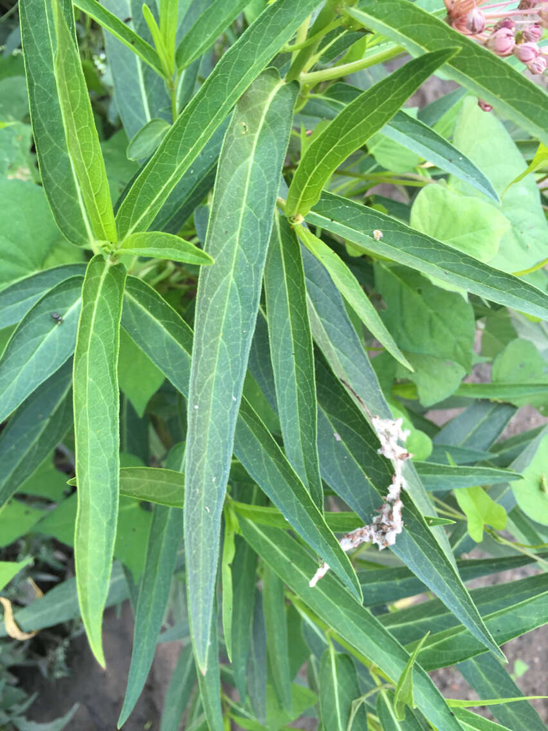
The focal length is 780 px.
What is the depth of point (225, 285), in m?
0.139
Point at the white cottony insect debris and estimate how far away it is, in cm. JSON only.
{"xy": [392, 503], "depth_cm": 16.9}
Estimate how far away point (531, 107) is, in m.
0.121
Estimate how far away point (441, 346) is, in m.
0.218
